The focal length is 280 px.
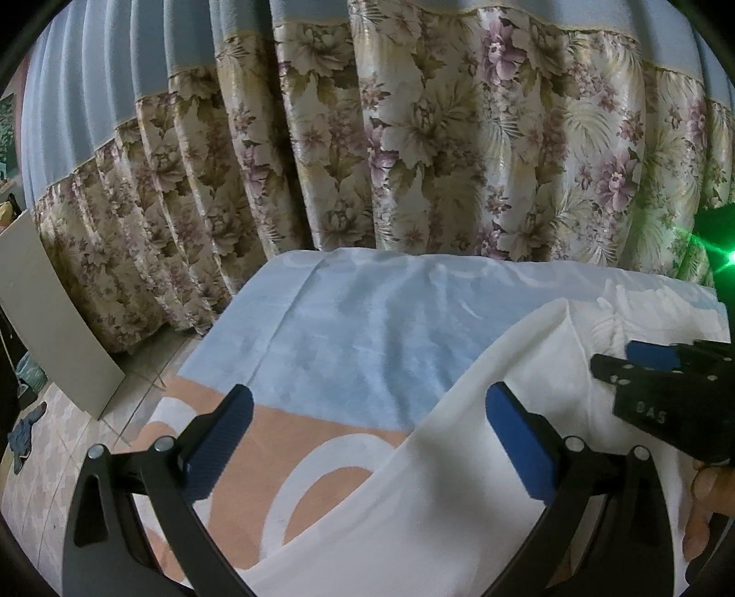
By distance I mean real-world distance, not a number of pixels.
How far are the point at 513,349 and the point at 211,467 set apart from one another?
214 mm

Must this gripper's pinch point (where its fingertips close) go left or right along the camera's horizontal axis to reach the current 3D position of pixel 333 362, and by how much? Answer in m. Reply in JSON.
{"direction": "left", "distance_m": 0.029}

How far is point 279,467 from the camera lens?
164mm

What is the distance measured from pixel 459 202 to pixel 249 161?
1.413 ft

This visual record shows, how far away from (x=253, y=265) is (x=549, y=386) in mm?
717

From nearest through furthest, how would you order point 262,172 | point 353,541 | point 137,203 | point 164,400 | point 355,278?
point 353,541
point 164,400
point 355,278
point 262,172
point 137,203

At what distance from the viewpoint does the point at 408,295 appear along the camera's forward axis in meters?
0.290

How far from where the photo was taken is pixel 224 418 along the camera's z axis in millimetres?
83

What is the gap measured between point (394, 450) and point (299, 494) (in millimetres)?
70

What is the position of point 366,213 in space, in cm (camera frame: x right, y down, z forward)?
(-0.3, -19.4, 60.2)

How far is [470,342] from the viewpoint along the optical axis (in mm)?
236

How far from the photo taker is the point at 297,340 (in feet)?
0.844

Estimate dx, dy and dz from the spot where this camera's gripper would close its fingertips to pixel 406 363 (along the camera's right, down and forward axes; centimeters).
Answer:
(3.2, 1.6, 9.6)

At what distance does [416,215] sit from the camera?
485 millimetres

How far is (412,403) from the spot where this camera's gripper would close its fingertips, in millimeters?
84

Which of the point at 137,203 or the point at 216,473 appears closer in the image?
the point at 216,473

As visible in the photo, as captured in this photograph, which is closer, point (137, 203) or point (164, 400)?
point (164, 400)

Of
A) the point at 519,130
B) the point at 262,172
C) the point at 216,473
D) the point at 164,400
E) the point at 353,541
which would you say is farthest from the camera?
the point at 262,172

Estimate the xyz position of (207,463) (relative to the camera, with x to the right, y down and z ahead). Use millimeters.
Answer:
(-50, 50, 67)

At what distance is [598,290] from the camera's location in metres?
0.264

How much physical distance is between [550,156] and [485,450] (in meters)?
0.548

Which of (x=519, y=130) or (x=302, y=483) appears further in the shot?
(x=519, y=130)

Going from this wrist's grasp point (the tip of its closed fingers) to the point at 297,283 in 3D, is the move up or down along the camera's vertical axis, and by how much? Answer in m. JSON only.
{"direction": "up", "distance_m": 0.056}

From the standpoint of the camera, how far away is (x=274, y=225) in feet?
1.785

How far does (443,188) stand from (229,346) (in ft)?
1.564

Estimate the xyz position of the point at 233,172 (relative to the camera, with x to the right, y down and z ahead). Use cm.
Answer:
(-32.9, -31.5, 58.2)

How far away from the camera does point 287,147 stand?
490 millimetres
